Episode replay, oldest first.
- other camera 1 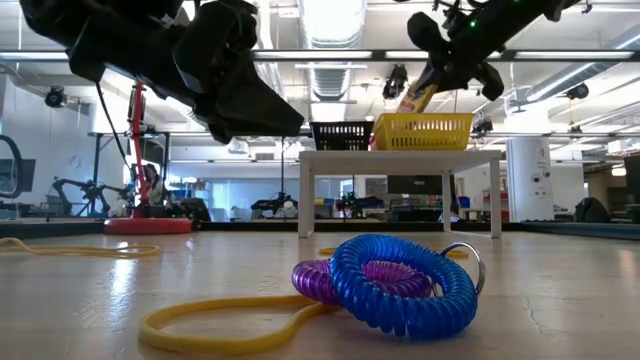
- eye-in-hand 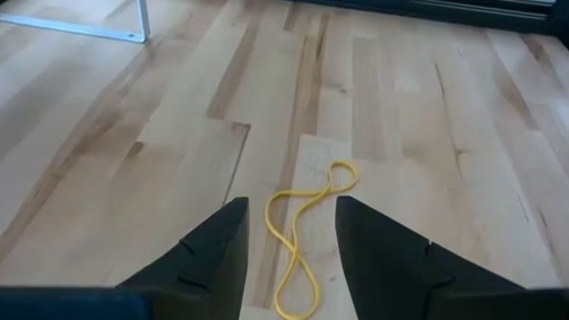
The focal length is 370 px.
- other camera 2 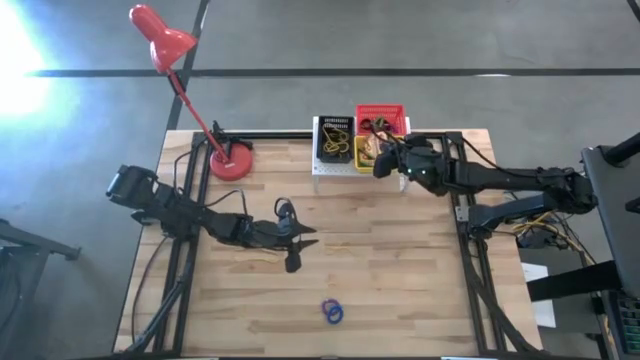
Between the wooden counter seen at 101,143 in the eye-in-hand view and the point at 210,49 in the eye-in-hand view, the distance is 17.3 centimeters.
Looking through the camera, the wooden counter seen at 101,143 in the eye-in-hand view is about 28.5 centimeters away.
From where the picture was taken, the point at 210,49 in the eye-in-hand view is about 40.1 centimeters away.
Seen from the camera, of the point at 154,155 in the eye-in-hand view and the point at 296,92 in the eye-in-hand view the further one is the point at 296,92 in the eye-in-hand view.
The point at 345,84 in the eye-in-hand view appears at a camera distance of 37.8 centimeters.
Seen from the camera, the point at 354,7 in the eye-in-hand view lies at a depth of 50.7 centimeters.
